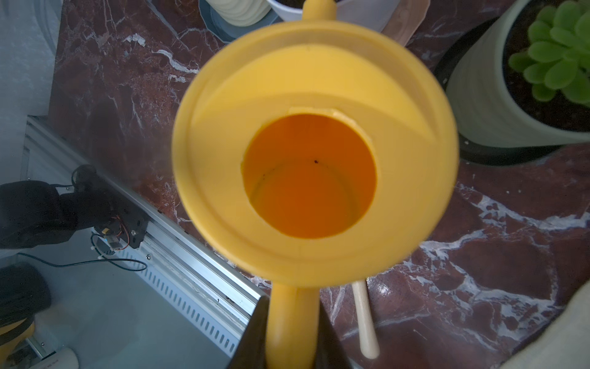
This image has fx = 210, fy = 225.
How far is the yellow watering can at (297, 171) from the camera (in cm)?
6.7
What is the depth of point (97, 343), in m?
0.476
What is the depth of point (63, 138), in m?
0.449
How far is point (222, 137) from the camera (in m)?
0.069
